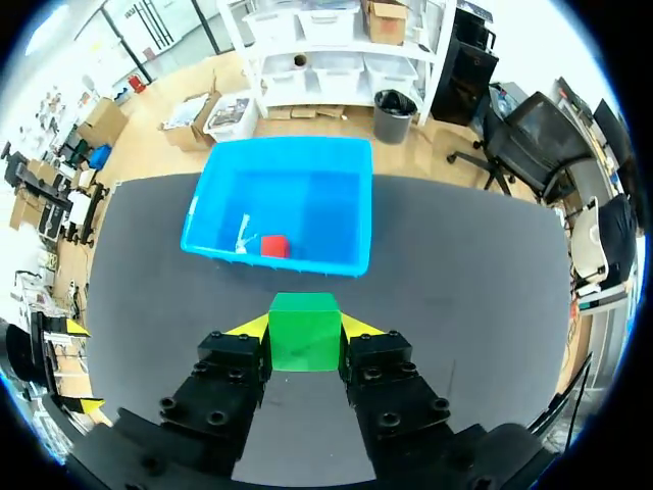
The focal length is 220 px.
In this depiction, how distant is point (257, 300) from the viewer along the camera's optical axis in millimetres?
272

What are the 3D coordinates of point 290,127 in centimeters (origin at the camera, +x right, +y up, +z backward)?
(-16.2, 75.1, -131.3)

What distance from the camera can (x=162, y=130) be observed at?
1115 millimetres

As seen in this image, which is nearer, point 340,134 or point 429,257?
point 429,257

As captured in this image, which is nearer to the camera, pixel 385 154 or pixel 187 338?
pixel 187 338

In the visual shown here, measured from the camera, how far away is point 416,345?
0.753 ft

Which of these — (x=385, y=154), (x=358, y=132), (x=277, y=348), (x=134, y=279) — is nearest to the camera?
(x=277, y=348)

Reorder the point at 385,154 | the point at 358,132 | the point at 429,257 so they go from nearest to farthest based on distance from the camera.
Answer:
the point at 429,257 → the point at 385,154 → the point at 358,132

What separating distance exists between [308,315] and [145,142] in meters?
2.434

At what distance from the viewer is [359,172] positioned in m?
0.304

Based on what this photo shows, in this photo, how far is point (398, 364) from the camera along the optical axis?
0.080 meters

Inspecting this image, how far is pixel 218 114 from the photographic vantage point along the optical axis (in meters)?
1.258

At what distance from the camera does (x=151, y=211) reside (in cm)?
34.4

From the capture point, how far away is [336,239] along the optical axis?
0.284 metres

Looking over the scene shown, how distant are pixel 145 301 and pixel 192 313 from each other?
0.387ft

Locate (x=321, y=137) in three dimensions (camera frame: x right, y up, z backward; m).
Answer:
(0.009, 0.127, -0.250)

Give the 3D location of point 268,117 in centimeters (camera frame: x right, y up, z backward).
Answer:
(-32.6, 86.5, -135.3)

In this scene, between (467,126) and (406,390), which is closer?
(406,390)

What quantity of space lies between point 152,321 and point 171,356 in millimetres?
72

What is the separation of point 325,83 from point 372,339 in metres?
1.366

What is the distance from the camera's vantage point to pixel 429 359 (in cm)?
22.0

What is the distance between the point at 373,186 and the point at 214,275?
0.267 meters

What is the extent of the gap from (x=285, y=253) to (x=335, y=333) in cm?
16.5
